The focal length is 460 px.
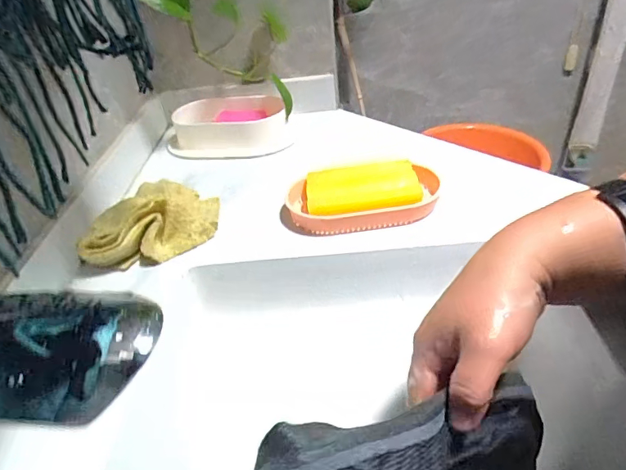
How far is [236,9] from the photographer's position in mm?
552

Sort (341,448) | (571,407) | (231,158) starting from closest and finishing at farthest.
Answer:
(341,448)
(571,407)
(231,158)

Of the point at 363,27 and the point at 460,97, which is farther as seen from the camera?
the point at 460,97

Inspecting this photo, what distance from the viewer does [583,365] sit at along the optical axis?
1.099ft

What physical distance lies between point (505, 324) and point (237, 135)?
1.331 feet

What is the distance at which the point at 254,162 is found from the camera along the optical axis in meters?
0.57

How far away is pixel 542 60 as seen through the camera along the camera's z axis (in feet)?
4.53

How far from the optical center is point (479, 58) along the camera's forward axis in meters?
1.40

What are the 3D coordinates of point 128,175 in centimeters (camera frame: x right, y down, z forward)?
(-23.6, -7.6, 58.5)

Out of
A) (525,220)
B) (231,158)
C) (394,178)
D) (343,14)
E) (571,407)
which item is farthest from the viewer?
(343,14)

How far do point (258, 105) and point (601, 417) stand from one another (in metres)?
0.51

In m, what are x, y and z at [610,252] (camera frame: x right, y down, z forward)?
(0.179, 0.011, 0.275)

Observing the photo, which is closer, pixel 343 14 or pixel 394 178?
pixel 394 178

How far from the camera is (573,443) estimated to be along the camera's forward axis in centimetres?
33.4

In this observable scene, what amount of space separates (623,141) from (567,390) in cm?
145.2

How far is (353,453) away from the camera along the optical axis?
0.20m

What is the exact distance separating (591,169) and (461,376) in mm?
1525

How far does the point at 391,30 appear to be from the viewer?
135.1cm

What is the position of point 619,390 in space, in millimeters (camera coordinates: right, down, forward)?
(221, 112, 329)

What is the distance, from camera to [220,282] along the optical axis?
42.0cm

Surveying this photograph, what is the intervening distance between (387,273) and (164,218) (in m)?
0.21

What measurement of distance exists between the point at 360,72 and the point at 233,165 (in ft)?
3.10

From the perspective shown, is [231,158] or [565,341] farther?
[231,158]
